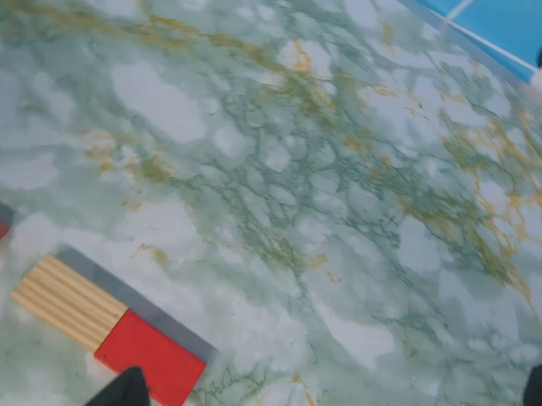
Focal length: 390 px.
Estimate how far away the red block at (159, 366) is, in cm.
23.4
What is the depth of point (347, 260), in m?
0.32
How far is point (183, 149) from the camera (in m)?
0.30
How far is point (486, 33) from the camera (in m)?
0.45
